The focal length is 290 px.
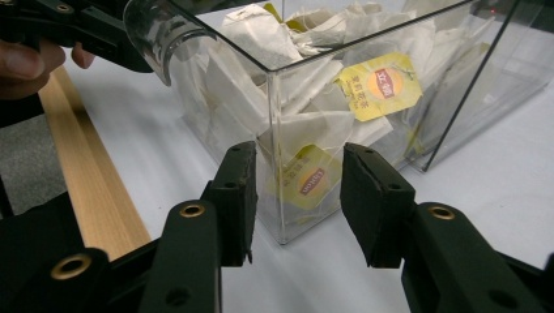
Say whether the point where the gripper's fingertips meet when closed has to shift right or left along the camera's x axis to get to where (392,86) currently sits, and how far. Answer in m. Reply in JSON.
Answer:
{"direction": "right", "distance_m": 0.044}

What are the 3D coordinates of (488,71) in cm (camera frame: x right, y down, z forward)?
(10.6, -4.3, 14.1)

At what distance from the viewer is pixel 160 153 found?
198 millimetres

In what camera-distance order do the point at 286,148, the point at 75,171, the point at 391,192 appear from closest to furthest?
the point at 391,192, the point at 286,148, the point at 75,171

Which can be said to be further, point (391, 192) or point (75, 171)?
point (75, 171)

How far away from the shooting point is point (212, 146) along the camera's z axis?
0.181m

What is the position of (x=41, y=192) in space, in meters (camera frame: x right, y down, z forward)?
(-0.778, 0.120, 0.931)

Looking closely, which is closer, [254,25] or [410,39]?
[410,39]

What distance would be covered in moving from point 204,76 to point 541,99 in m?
0.290

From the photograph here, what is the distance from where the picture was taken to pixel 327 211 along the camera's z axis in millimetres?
153

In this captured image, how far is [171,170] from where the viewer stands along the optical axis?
186mm

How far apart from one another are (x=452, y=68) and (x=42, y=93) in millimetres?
326

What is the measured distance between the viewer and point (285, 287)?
131 mm

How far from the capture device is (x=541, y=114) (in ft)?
0.755

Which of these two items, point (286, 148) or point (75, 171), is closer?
point (286, 148)

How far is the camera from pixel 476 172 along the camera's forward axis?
0.183m

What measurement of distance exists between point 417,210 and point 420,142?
0.117m

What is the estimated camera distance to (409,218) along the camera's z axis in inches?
2.81

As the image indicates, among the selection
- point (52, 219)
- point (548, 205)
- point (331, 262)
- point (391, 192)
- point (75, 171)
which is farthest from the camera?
point (52, 219)

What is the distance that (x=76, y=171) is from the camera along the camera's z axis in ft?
0.627

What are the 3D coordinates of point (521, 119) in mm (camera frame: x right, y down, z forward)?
(196, -30, 225)

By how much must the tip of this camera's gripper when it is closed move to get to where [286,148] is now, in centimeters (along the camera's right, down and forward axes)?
(-0.5, -0.9, -2.0)

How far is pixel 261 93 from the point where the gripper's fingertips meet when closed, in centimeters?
4.0

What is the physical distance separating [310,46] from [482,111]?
5.36 inches

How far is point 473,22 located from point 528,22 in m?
0.033

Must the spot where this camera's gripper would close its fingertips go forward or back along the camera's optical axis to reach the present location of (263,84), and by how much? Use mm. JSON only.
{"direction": "back", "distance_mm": 31}
